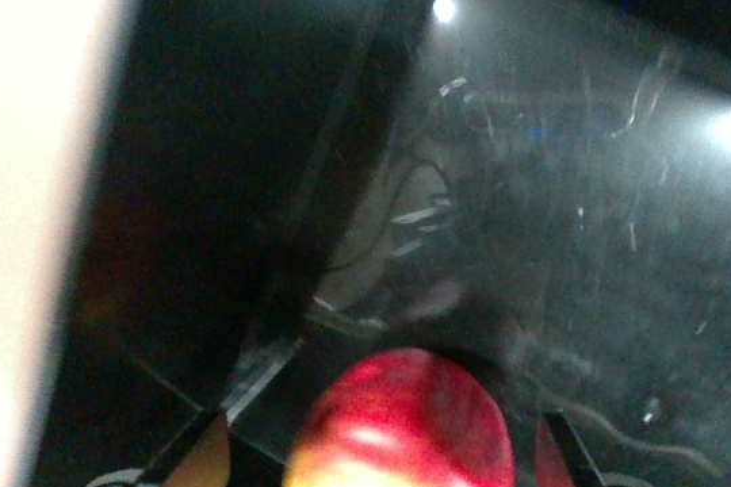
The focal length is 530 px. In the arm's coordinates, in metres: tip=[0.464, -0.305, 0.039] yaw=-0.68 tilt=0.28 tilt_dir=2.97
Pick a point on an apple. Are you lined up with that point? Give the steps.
Apple: at (400, 459)
Where the gripper would land: (382, 440)
Error right in the image ≈ 0.011 m
Error up in the image ≈ 0.009 m (measured in the arm's xy plane; from this camera angle, the point appears below the landing spot)
Image right, in the arm's axes = (cos(yaw), sin(yaw)) = (cos(-0.68), sin(-0.68)) = (0.778, -0.629)
Image up, in the arm's axes = (-sin(yaw), cos(yaw)) = (0.629, 0.778)
Move = error right × image right + error up × image up = 0.011 × (0.778, -0.629) + 0.009 × (0.629, 0.778) = (0.014, 0.000) m
New position = tip + move = (0.464, -0.305) + (0.014, 0.000) = (0.478, -0.305) m
Length of the move = √(0.014² + 0.000²) = 0.014 m
Lined up (within 0.02 m)? 0.014 < 0.02, so yes
